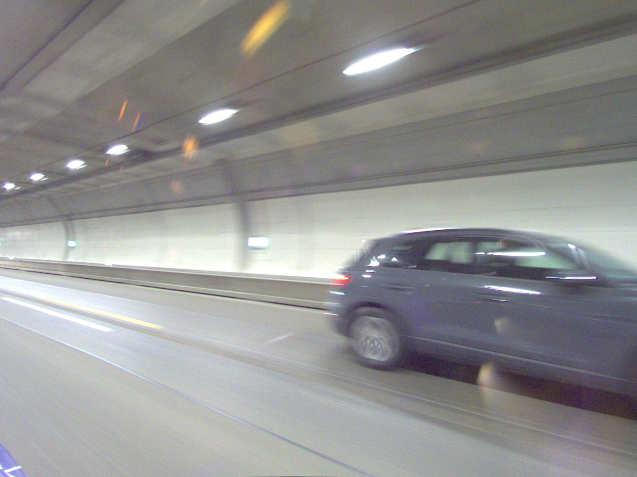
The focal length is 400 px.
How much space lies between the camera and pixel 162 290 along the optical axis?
11.9 meters

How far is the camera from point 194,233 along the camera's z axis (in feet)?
62.8

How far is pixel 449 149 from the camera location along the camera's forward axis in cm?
1097

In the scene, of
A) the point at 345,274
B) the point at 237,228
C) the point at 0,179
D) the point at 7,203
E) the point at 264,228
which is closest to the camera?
the point at 345,274

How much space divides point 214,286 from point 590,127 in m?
9.59

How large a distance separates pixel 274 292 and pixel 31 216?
32963 millimetres

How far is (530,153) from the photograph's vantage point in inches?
393

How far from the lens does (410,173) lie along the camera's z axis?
1184cm

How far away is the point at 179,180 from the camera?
1827 cm

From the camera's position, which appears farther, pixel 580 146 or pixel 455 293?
pixel 580 146

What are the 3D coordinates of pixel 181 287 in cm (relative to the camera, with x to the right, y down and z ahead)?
(-397, 139, 1130)

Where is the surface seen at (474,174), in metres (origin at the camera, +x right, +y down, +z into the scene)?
(4.16, -1.66, 10.90)

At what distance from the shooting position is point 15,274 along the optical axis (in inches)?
752

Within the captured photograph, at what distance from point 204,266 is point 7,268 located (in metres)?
13.4

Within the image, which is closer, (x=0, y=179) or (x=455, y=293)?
(x=455, y=293)

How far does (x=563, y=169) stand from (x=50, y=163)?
19.8 meters

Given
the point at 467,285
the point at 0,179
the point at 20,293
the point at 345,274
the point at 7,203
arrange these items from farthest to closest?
the point at 7,203
the point at 0,179
the point at 20,293
the point at 345,274
the point at 467,285

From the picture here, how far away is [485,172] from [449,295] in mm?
7744

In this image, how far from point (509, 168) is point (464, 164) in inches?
42.5

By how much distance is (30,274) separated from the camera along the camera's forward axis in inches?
735

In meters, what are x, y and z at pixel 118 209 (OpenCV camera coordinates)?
(-12.06, -1.69, 23.20)

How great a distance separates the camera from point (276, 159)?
1442 cm
